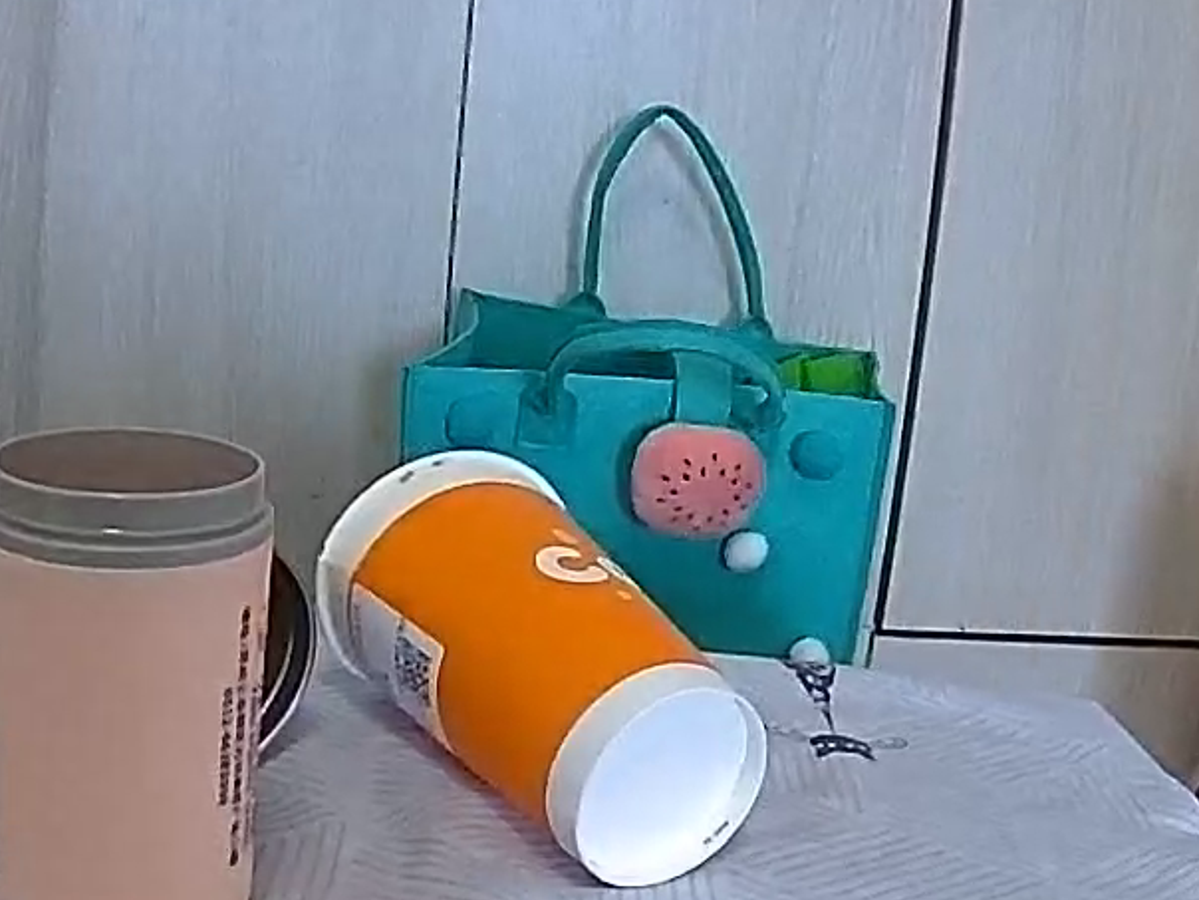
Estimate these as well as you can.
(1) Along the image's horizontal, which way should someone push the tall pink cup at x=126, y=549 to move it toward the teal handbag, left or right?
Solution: right
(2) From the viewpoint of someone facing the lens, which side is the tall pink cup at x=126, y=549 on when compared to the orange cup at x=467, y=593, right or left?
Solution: right
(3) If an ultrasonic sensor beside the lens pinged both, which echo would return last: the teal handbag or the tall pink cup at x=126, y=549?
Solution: the teal handbag
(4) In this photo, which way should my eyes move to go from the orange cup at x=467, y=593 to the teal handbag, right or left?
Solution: right
